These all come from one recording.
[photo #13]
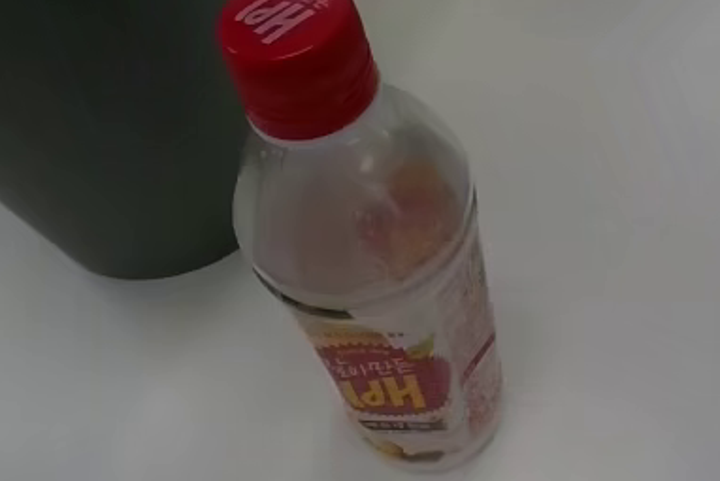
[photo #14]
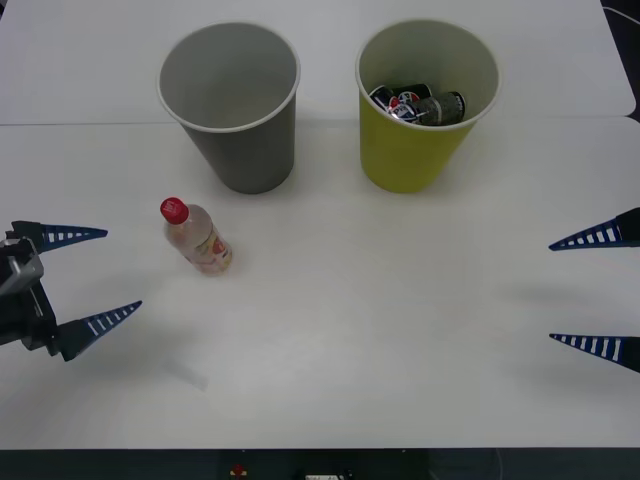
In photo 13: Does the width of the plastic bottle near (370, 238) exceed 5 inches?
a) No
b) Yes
a
